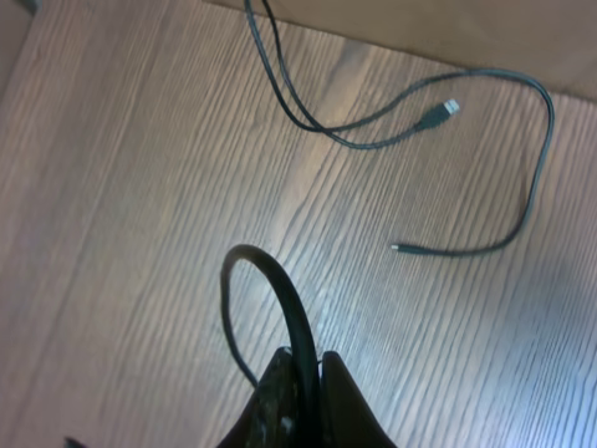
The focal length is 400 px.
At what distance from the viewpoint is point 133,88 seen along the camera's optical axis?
0.468 meters

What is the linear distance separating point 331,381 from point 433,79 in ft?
1.302

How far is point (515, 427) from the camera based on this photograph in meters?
0.366

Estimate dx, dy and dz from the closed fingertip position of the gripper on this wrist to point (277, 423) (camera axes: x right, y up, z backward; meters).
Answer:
(-0.007, 0.004, 0.034)

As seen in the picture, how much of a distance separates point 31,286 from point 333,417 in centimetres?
51.2

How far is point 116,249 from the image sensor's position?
17.89 inches

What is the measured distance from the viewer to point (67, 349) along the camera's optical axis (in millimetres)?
455

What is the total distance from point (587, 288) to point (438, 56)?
0.269 m

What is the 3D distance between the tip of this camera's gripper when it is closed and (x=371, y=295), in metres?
0.315

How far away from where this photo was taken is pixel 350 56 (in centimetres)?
42.5

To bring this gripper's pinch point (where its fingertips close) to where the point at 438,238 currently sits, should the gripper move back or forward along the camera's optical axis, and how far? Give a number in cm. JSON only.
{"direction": "forward", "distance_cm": 29.8}

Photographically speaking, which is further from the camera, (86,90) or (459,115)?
(86,90)

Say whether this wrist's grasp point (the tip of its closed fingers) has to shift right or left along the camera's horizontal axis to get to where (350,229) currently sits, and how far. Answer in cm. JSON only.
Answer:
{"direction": "right", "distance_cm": 4.9}

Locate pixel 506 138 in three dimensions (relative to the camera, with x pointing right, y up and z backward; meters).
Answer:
(0.207, 0.085, -0.389)

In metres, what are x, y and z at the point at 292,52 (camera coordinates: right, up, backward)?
(-0.006, 0.186, -0.437)

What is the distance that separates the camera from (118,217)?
45.8 cm

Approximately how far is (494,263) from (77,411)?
1.521ft

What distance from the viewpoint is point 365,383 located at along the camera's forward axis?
15.49 inches

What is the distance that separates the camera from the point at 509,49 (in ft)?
1.171

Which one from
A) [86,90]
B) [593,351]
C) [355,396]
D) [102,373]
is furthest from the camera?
[86,90]

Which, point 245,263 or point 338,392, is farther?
point 245,263

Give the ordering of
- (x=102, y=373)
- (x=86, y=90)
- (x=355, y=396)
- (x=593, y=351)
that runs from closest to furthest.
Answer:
(x=355, y=396) → (x=593, y=351) → (x=102, y=373) → (x=86, y=90)

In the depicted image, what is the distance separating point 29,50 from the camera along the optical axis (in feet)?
1.637

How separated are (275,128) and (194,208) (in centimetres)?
12.2

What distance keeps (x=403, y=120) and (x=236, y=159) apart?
18.0cm

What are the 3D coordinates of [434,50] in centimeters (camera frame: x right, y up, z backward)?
(13.8, 17.6, -40.0)

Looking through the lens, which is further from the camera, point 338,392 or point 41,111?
point 41,111
